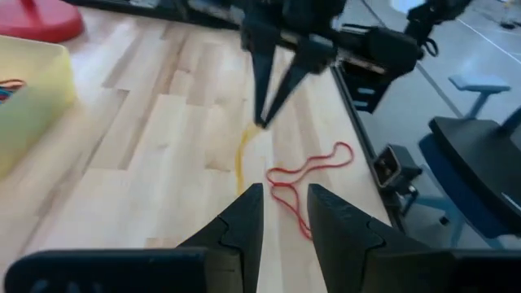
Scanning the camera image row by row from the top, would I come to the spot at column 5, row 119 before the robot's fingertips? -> yes
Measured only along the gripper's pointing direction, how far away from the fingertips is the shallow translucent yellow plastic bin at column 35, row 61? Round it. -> 28 cm
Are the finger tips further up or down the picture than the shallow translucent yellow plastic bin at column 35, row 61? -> down
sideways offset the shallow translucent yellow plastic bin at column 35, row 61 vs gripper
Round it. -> left: 32 cm
